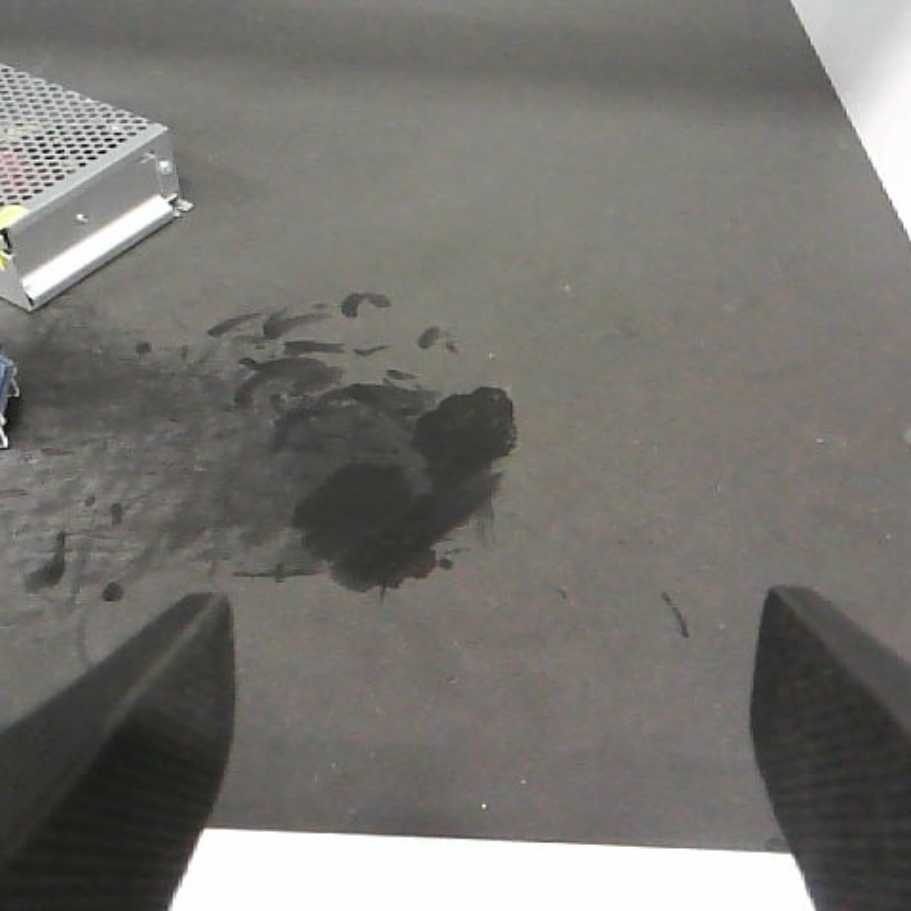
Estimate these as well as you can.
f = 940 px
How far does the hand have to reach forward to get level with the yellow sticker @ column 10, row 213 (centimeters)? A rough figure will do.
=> The yellow sticker @ column 10, row 213: 28 centimeters.
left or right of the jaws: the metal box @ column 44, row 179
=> Left, no doubt.
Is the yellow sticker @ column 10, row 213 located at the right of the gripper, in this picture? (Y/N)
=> N
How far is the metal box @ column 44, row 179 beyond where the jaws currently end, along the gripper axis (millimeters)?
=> Close to 311 millimeters.
